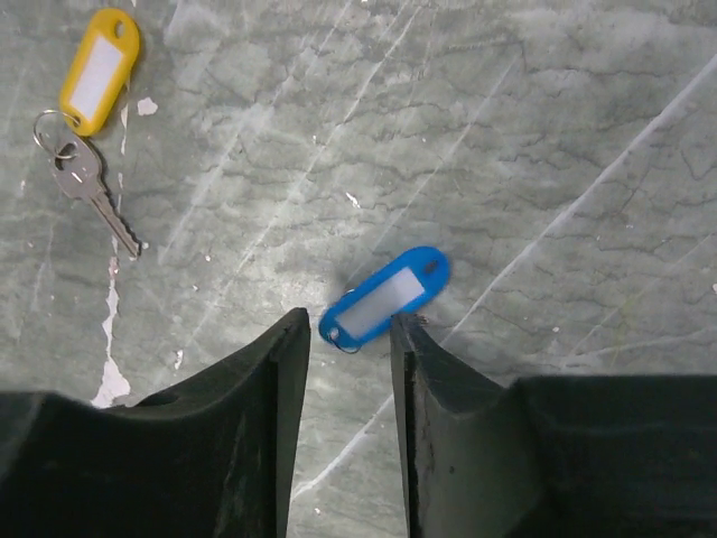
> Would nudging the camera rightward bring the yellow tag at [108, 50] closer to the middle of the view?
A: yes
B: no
B
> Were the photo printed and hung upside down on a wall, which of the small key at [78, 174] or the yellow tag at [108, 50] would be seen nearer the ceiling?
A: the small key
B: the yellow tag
A
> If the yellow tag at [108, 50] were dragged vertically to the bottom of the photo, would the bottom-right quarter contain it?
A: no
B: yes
A
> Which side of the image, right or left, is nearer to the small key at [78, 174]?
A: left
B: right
A
